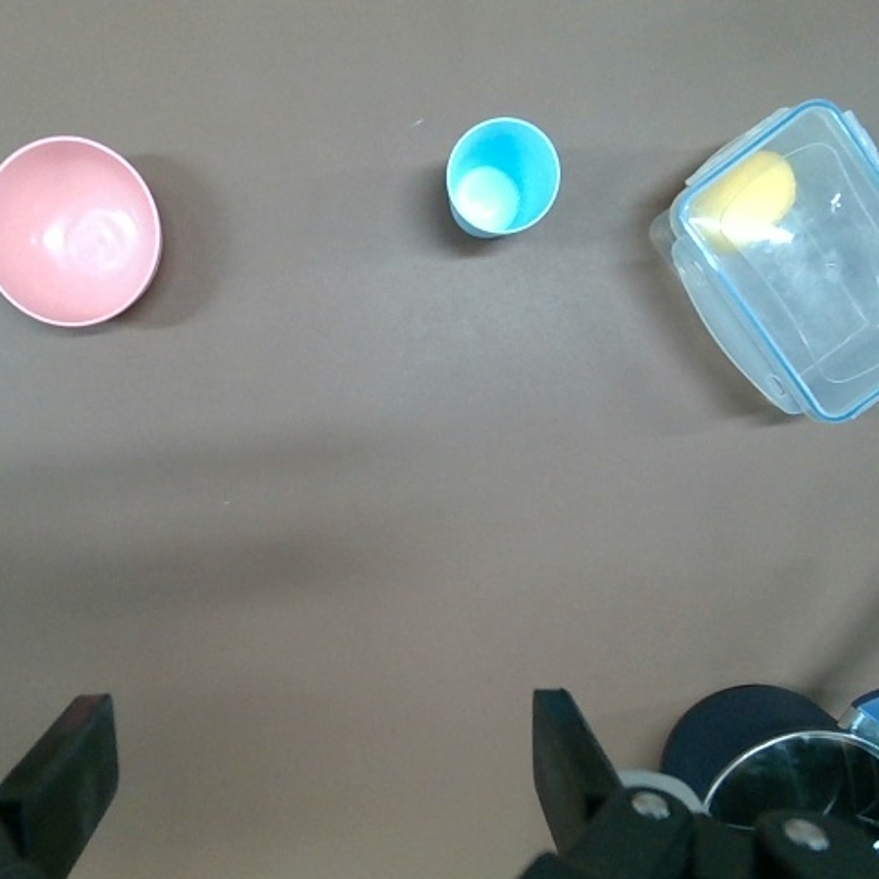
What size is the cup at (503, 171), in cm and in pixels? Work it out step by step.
Actual size ~ 8.4 cm
Opposite edges: (503, 118), (503, 235)
Size in the image = 235 - 118 = 117 px
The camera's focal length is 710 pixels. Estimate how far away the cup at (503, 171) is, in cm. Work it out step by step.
Distance from the camera = focal length * actual size / size in the image = 710 * 8.4 / 117 = 51.0 cm
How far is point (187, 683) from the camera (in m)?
0.610
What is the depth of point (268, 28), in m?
0.540
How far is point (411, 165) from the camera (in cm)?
55.2
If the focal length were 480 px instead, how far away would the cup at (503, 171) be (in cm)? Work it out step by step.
Distance from the camera = focal length * actual size / size in the image = 480 * 8.4 / 117 = 34.5 cm
